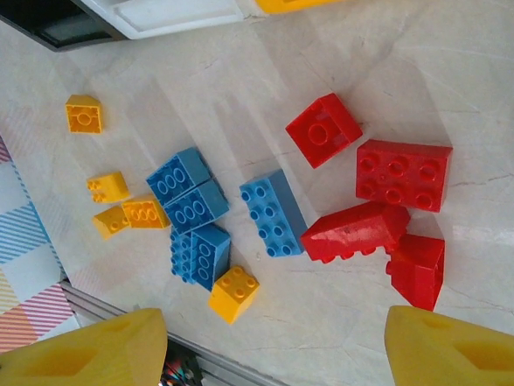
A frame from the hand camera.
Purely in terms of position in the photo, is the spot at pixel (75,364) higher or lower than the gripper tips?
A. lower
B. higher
A
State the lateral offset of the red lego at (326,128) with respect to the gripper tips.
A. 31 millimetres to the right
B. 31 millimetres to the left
A
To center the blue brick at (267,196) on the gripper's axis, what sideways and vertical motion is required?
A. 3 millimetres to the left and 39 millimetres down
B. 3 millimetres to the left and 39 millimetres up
A
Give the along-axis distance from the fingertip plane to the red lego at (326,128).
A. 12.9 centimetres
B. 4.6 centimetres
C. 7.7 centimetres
A
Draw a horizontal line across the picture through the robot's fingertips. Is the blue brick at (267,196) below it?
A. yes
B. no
B
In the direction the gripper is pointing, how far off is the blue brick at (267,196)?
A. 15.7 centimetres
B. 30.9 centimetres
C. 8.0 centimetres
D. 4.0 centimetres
A
